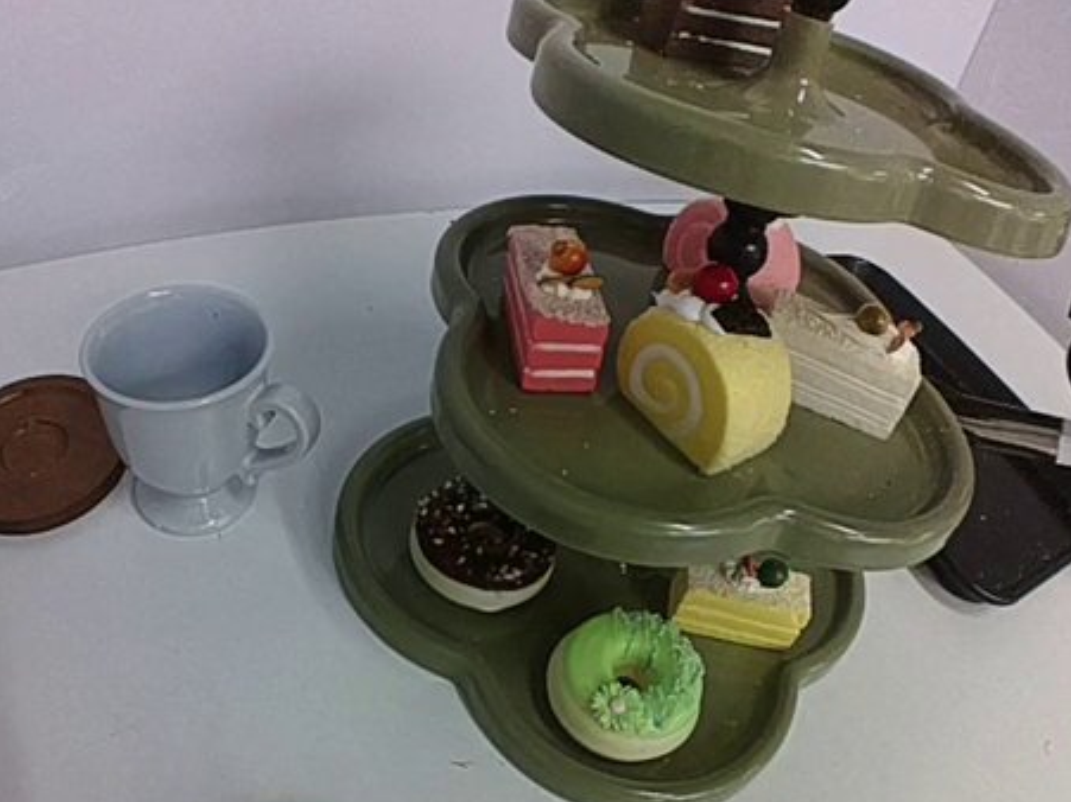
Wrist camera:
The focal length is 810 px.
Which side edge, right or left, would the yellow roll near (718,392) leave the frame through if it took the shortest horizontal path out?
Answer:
right
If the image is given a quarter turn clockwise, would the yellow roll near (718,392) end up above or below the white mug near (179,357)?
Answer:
below
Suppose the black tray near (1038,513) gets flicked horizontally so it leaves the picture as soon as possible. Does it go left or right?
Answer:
right
